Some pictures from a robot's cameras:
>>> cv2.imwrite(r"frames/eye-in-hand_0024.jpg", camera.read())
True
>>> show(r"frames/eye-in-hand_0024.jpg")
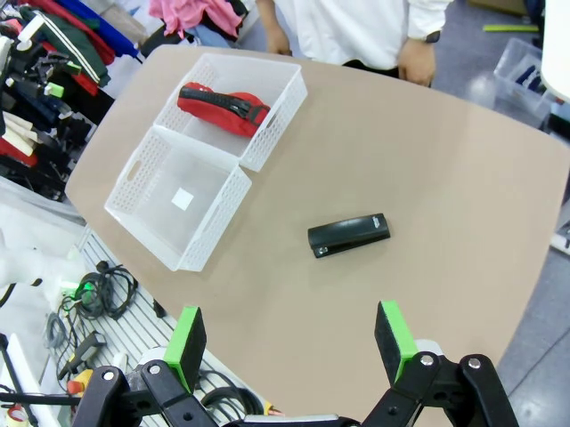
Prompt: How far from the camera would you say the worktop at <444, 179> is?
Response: 0.457 meters.

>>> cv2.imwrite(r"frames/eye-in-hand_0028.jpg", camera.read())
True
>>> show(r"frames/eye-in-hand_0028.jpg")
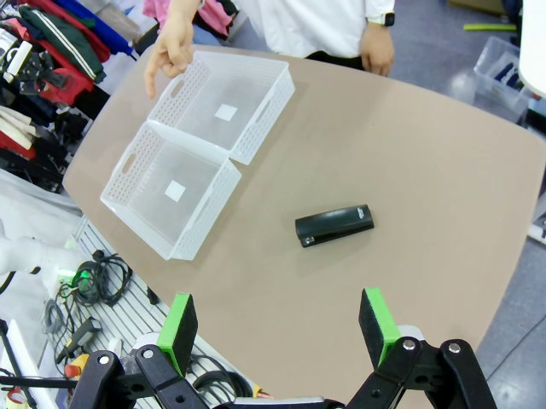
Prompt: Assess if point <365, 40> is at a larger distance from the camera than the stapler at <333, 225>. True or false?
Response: True.

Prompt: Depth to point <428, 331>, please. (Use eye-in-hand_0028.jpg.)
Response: 0.383 meters.

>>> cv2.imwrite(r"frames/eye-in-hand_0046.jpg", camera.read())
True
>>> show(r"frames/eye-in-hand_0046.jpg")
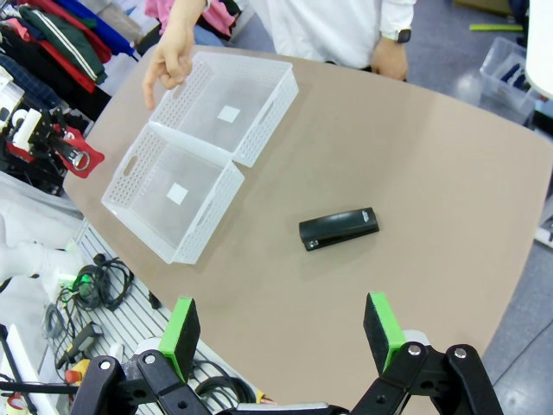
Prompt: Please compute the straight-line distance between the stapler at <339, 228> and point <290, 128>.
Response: 0.242 meters.

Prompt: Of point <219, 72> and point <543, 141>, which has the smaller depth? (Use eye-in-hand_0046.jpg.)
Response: Point <543, 141>.

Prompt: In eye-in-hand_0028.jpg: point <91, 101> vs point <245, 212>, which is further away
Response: Point <91, 101>.

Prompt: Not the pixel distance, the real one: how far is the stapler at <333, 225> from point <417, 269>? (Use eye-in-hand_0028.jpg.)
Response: 0.143 meters.

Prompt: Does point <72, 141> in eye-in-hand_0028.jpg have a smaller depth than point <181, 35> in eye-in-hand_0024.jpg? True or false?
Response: False.

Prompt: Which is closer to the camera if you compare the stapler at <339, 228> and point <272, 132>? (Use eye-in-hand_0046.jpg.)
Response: The stapler at <339, 228>.

